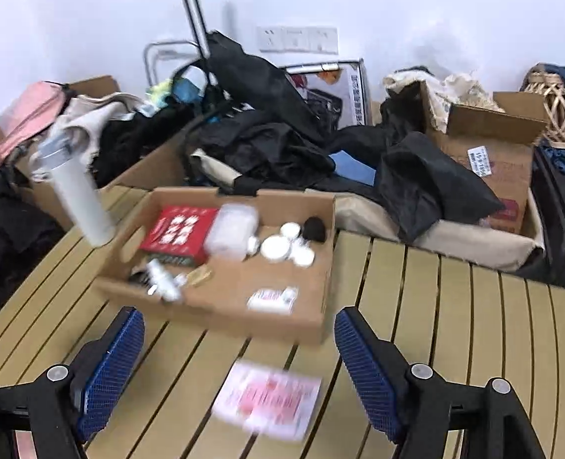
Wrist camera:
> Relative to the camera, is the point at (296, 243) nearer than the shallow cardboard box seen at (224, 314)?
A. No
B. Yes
A.
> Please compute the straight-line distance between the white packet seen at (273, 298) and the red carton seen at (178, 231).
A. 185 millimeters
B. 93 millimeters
A.
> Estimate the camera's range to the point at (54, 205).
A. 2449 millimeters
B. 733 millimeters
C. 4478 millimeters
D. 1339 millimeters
B.
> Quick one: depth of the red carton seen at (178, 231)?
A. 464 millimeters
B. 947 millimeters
A.
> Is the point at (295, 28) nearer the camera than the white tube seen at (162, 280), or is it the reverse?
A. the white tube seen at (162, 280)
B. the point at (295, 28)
A.
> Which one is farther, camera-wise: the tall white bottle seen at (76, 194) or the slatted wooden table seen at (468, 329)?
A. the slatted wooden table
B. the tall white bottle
B.
